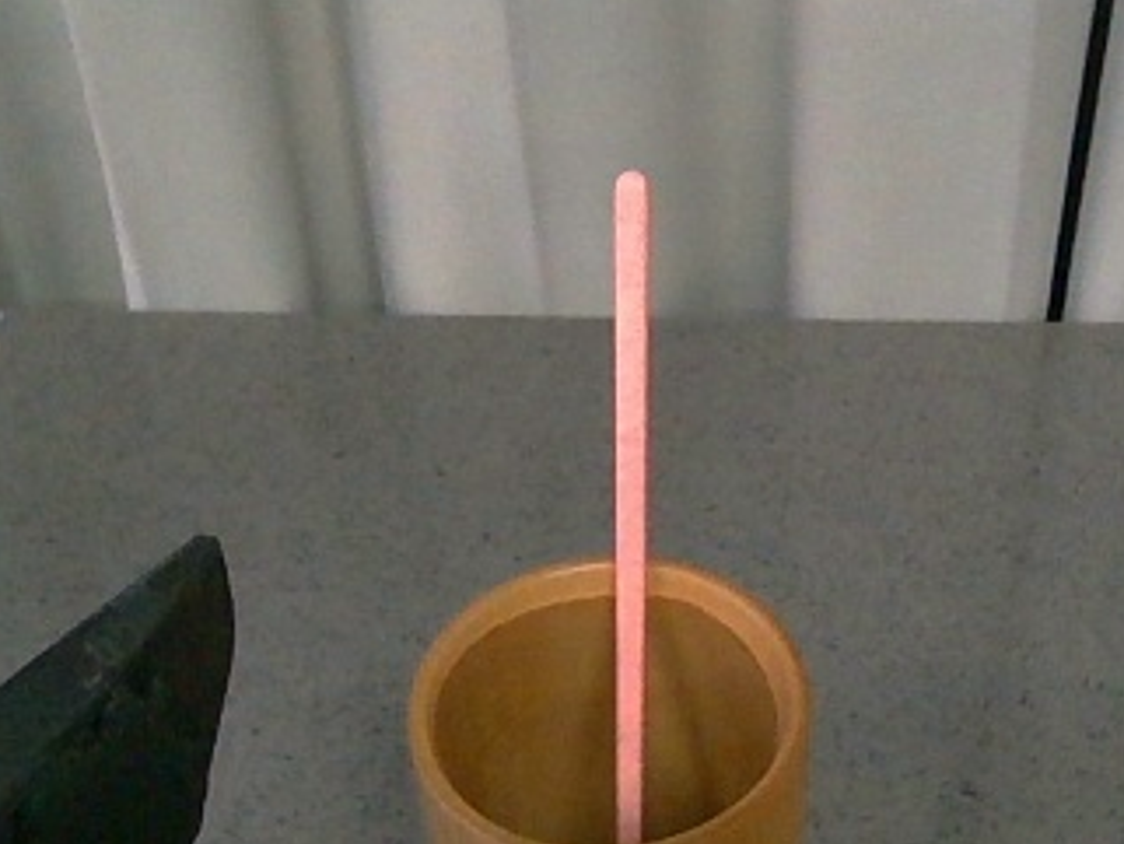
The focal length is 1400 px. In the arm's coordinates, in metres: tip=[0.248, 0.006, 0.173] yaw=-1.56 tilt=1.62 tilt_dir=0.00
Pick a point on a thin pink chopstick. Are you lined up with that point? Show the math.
Thin pink chopstick: pixel (635, 222)
Going straight down, the gripper lands: below the image
Offset right in the image ≈ -0.015 m
Offset up in the image ≈ 0.187 m
Image right, in the arm's axes = (cos(yaw), sin(yaw)) = (cos(-1.56), sin(-1.56)) = (0.011, -1.000)
Image up, in the arm's axes = (-sin(yaw), cos(yaw)) = (1.000, 0.011)
Move = offset right × image right + offset up × image up = -0.015 × (0.011, -1.000) + 0.187 × (1.000, 0.011) = (0.187, 0.017) m
Target = tip + move = (0.248, 0.006) + (0.187, 0.017) = (0.435, 0.023) m
Length of the move = √(0.187² + 0.017²) = 0.188 m
Lined up (within 0.02 m)? 0.188 ≥ 0.02, so no
